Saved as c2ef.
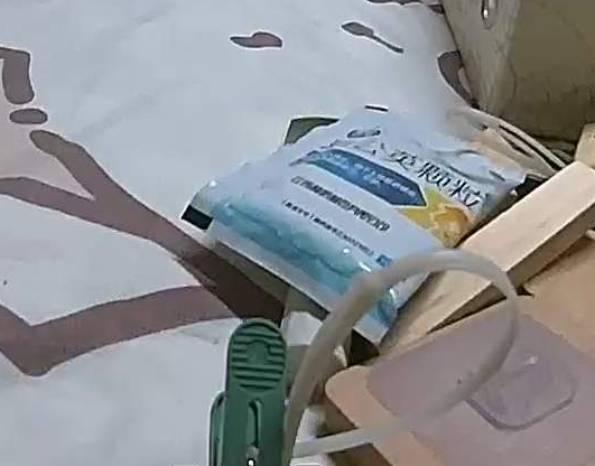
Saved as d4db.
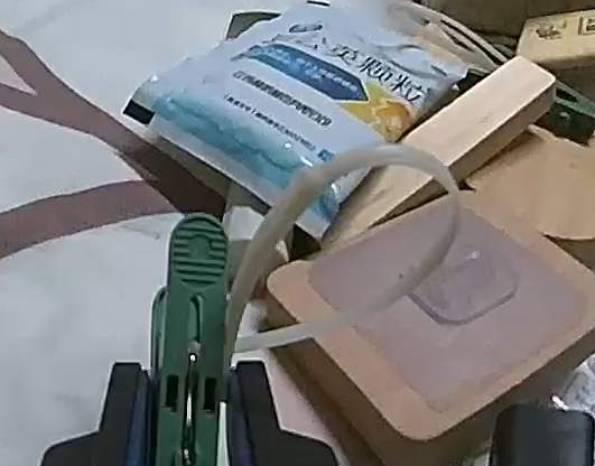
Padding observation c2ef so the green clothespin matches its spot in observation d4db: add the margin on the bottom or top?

bottom

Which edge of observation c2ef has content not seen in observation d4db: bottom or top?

top

